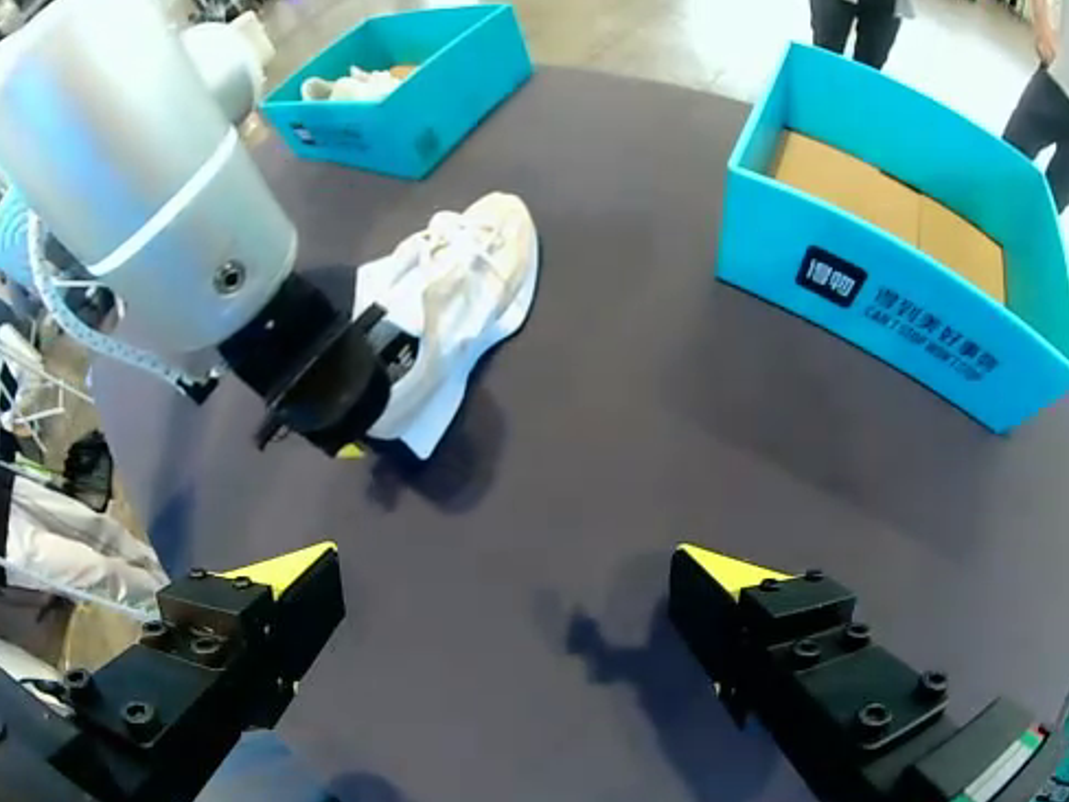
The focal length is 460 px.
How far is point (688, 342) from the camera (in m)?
0.396
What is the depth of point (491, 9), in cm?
54.3
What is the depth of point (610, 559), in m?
0.342
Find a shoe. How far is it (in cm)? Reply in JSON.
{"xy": [454, 285], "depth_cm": 37.2}
